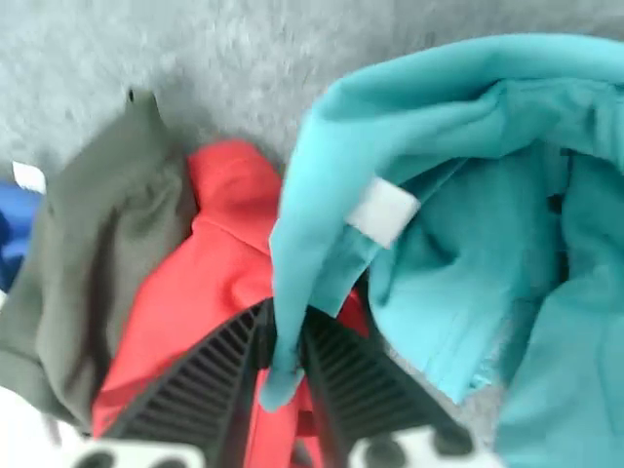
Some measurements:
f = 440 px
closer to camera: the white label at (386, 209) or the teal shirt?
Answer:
the white label
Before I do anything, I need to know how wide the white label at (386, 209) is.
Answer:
1.2 cm
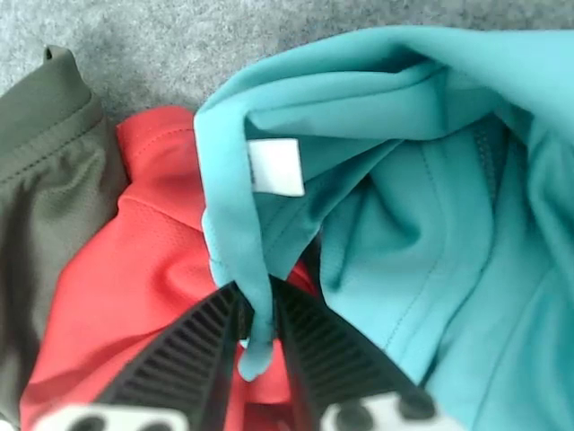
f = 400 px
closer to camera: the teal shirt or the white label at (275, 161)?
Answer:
the white label
